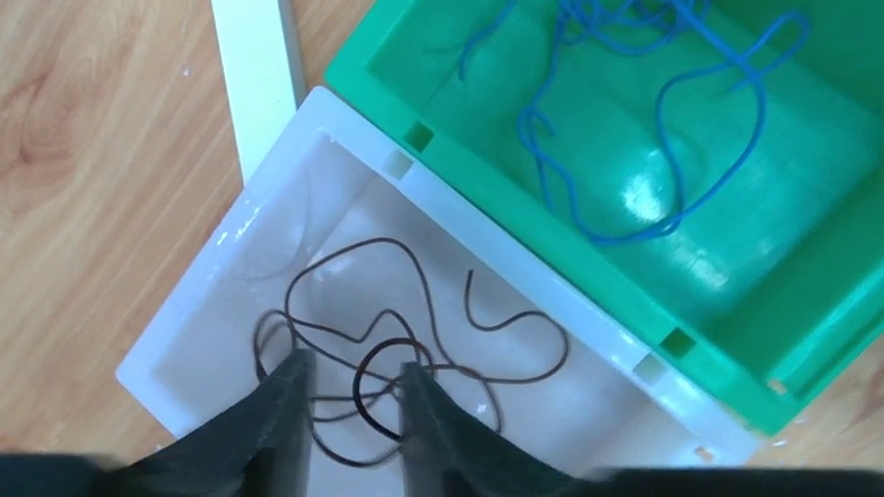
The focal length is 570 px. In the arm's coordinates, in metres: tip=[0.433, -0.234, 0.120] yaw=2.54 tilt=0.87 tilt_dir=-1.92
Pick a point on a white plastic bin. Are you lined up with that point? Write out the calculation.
White plastic bin: at (338, 189)
Where the gripper would land, going straight down: (424, 334)
Error right in the picture: about -0.027 m
Error up in the picture: about 0.057 m
Picture right, in the arm's axes = (cos(yaw), sin(yaw)) = (cos(2.54), sin(2.54)) = (-0.824, 0.566)
Picture up, in the arm's axes = (-sin(yaw), cos(yaw)) = (-0.566, -0.824)
Move = error right * picture right + error up * picture up = -0.027 * (-0.824, 0.566) + 0.057 * (-0.566, -0.824) = (-0.010, -0.062) m
Goal = tip + move = (0.433, -0.234) + (-0.010, -0.062) = (0.423, -0.296) m
Distance to move = sqrt((-0.010)^2 + (-0.062)^2) = 0.063 m
Lined up (within 0.02 m)? 0.063 >= 0.02, so no
